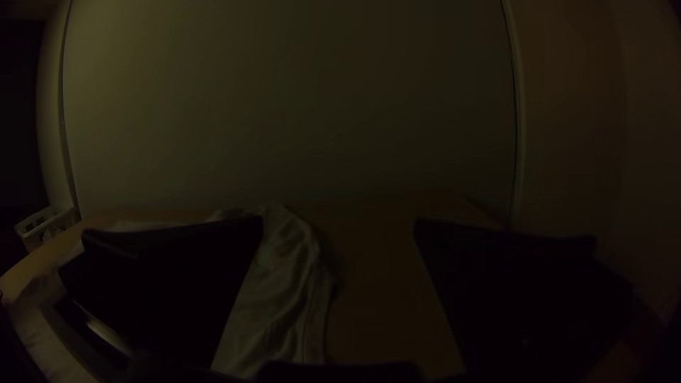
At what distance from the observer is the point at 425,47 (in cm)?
52.9

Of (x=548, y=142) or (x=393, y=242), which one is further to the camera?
(x=548, y=142)

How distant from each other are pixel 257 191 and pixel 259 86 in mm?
264

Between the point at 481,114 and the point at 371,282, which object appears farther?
the point at 481,114

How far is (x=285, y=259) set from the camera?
1.104 feet

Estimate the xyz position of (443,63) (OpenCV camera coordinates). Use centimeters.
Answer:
(26.0, -24.7, 53.7)

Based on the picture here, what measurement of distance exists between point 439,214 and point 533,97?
46.4 cm

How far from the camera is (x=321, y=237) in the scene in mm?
403

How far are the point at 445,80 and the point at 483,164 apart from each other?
25.4cm

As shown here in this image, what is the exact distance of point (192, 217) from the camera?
524mm

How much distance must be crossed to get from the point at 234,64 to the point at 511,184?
854 millimetres

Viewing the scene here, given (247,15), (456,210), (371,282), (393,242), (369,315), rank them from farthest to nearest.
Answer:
(247,15) → (456,210) → (393,242) → (371,282) → (369,315)

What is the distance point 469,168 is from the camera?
596mm

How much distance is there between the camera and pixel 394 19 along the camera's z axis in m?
0.51

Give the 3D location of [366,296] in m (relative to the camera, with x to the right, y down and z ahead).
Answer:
(0.031, 0.156, 0.251)

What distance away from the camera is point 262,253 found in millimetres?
356

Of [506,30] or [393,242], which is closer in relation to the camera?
[393,242]

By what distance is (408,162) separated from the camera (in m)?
0.59

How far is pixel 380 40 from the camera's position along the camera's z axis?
0.53 meters

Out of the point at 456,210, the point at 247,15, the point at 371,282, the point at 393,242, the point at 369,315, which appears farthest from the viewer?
the point at 247,15

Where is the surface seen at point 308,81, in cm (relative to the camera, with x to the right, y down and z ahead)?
(-7.0, -18.7, 54.6)

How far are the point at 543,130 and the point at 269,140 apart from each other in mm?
738

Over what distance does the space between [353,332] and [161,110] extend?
0.70m
